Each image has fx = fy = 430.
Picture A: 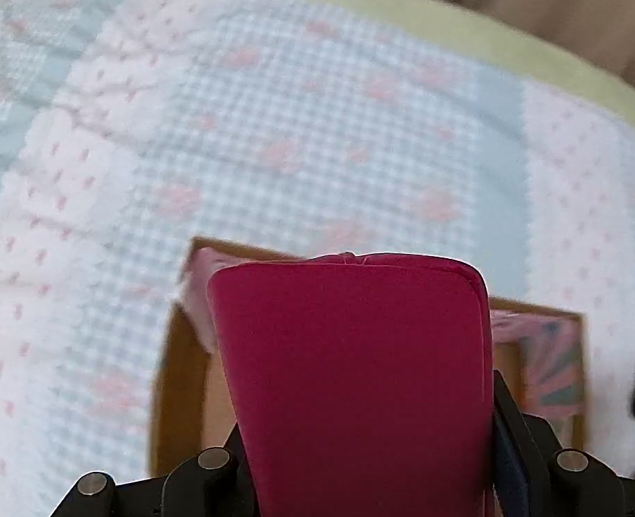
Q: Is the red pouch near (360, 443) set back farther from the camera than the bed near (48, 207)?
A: no
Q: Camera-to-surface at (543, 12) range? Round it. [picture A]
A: roughly 54 cm
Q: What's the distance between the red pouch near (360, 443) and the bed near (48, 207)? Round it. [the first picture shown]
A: roughly 41 cm
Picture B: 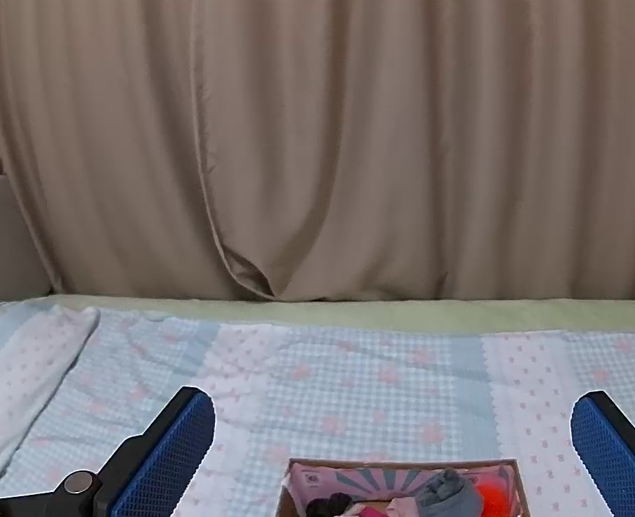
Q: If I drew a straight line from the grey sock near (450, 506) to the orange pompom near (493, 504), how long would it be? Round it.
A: roughly 7 cm
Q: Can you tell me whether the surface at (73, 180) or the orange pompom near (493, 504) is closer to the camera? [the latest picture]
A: the orange pompom near (493, 504)
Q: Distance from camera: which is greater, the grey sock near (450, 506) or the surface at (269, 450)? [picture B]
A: the surface at (269, 450)
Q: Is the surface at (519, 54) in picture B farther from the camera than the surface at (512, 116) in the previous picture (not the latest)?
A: yes
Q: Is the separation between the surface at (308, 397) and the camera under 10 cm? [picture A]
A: yes
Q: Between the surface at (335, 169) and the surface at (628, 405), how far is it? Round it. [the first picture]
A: roughly 40 cm
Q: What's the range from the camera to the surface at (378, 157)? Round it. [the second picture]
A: roughly 85 cm
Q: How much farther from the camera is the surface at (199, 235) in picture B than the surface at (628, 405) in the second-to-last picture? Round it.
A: 65 cm
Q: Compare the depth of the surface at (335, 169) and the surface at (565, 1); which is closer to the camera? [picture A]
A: the surface at (335, 169)
